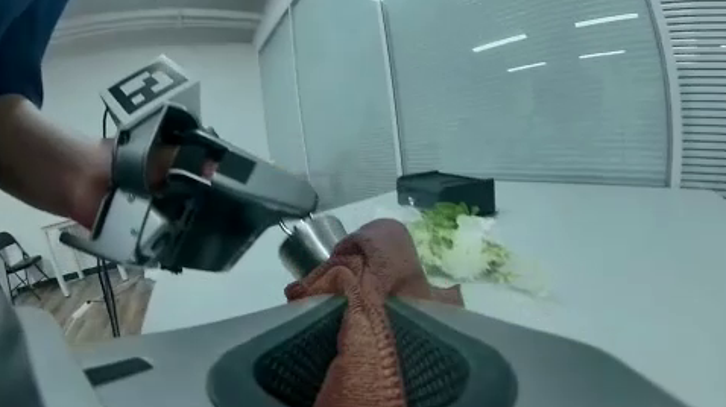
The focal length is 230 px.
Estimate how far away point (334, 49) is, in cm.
144.0
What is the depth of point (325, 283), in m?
0.114
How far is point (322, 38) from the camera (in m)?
1.533
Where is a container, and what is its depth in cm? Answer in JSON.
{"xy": [313, 245], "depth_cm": 14.9}
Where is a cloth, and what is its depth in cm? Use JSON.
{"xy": [365, 330], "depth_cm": 9.5}
